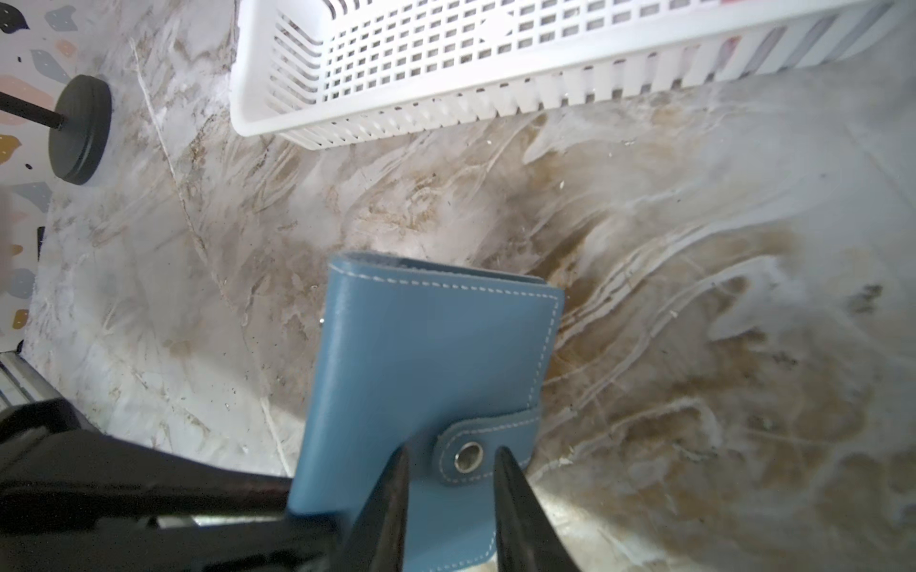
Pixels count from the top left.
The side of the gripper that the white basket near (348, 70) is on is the left.
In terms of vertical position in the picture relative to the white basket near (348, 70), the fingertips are further down.
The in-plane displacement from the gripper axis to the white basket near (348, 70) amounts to 5.8 centimetres to the left and 10.8 centimetres up.
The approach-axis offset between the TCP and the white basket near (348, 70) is 16.3 centimetres.
